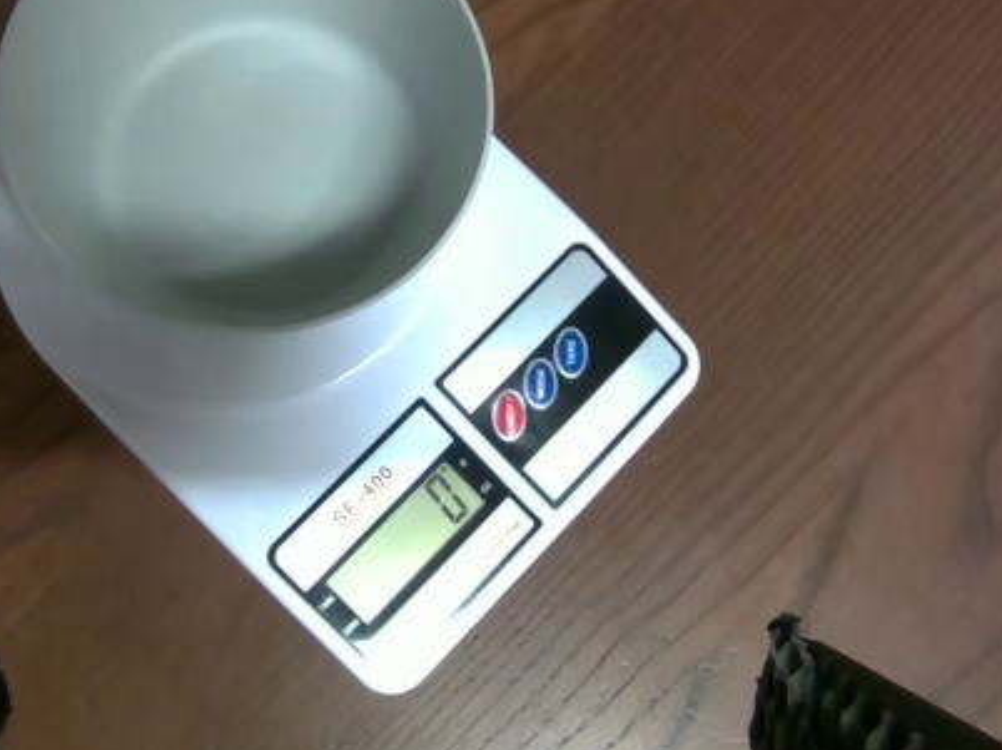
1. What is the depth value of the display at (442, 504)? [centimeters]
~24.9 cm
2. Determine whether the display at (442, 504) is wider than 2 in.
No
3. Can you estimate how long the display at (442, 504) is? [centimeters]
~5.0 cm
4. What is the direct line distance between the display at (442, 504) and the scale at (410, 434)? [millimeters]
~24 mm
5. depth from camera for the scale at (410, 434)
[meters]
~0.249 m
